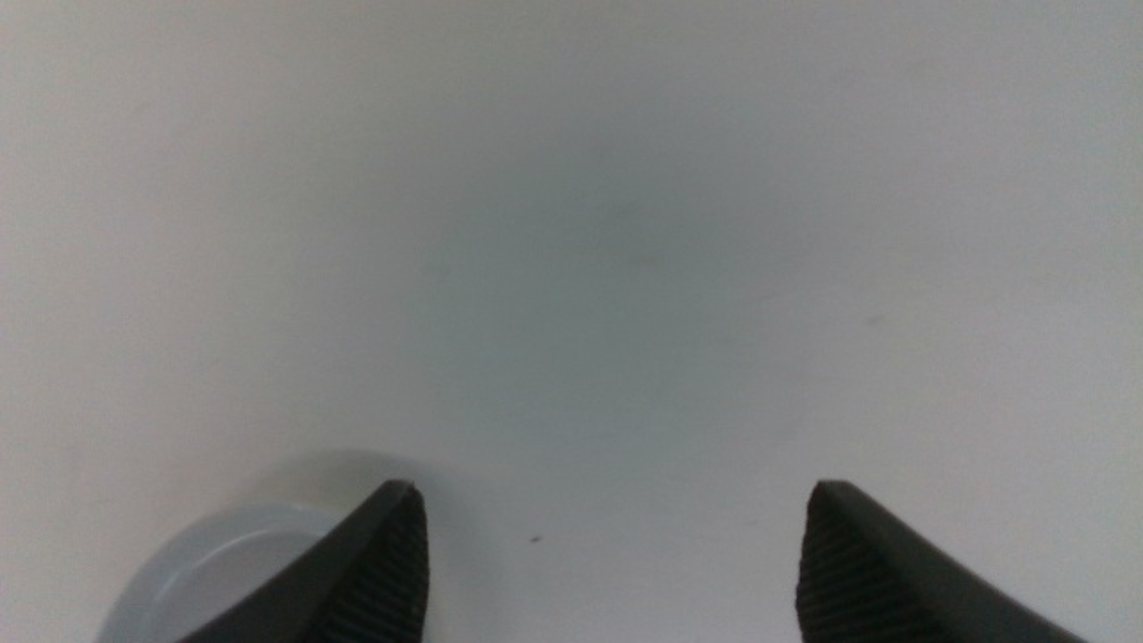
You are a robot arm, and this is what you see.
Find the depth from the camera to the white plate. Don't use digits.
four hundred sixteen millimetres
